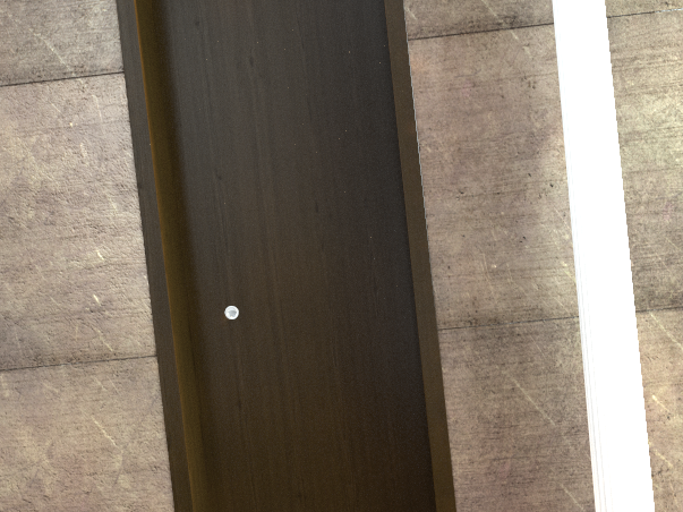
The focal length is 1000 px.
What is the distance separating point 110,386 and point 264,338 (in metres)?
0.58

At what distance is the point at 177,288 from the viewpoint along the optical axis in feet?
12.1

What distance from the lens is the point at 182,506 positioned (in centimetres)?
363

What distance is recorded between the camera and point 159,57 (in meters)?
3.70

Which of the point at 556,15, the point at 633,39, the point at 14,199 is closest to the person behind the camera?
the point at 556,15

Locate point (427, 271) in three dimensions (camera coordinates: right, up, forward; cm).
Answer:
(30, -5, 347)

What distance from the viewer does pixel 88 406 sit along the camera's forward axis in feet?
11.9

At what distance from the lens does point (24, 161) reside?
3542mm

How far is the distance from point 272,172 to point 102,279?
722 millimetres

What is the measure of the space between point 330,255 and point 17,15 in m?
1.40

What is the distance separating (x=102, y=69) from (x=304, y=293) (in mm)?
1087

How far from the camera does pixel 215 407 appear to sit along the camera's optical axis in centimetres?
383

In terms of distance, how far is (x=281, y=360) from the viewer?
3791 millimetres

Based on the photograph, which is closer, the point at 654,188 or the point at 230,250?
the point at 654,188

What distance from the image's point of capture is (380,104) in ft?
12.0

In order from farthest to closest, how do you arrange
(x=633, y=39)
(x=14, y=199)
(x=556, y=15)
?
(x=14, y=199) → (x=633, y=39) → (x=556, y=15)

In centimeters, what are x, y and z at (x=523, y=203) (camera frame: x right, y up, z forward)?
(62, 18, 343)

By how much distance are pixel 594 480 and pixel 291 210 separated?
1.42m

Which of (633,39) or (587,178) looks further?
(633,39)

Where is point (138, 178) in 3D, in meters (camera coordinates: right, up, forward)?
(-0.71, 0.27, 3.51)

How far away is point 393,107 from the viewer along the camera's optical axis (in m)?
3.66

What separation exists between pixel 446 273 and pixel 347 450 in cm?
82

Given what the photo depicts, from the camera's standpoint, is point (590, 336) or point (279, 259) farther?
point (279, 259)
